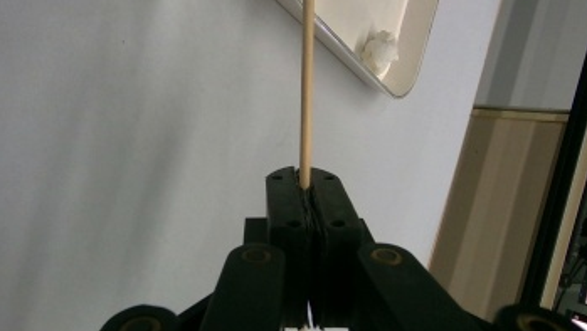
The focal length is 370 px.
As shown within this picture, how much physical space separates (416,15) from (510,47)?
130.3cm

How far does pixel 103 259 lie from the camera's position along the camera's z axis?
0.110 metres

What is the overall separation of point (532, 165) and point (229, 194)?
1.314 metres

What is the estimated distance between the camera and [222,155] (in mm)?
144

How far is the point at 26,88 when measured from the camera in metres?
0.087

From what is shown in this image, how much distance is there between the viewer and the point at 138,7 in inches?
4.20

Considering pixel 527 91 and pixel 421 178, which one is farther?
pixel 527 91

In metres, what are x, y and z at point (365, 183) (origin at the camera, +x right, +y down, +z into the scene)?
(0.049, 0.013, 0.252)

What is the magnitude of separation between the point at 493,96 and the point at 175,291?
141.7 cm

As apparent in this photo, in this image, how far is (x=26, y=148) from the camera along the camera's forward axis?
0.089 m

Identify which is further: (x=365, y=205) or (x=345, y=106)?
(x=365, y=205)

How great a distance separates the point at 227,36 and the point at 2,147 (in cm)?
8.2

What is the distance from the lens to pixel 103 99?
10.3 cm

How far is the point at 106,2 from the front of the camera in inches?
3.90

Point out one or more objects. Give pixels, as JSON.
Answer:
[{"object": "thin wooden skewer", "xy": [305, 74]}]

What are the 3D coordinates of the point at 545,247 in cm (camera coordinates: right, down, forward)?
(63.7, 21.0, 96.1)

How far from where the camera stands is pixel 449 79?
1.150 feet

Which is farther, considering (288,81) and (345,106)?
(345,106)
